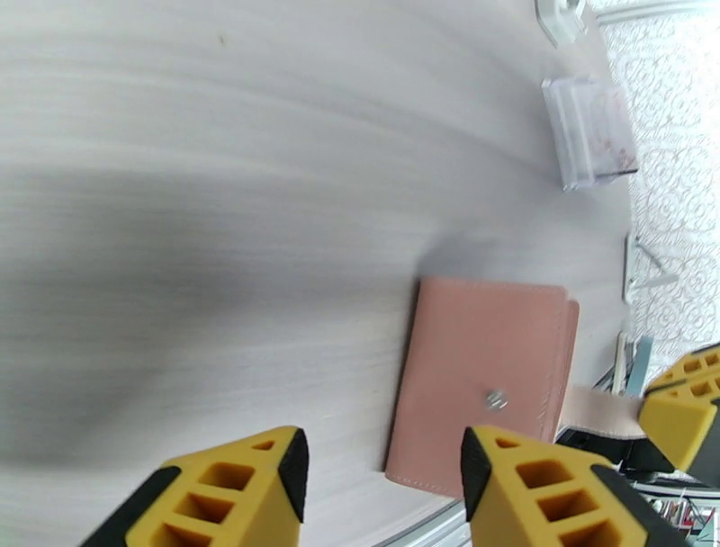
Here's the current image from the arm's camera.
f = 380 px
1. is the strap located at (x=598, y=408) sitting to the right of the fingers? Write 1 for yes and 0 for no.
1
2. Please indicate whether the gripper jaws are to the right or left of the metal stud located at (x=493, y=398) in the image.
left
